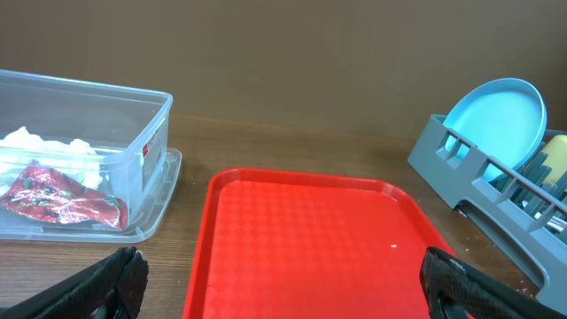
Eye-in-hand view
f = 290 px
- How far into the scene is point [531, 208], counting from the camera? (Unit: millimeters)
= 386
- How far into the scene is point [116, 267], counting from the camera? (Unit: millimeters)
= 80
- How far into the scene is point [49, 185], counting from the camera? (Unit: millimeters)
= 271
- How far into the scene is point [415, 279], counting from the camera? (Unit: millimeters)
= 322
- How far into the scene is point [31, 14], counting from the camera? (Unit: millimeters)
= 471
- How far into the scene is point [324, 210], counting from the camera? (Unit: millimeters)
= 400
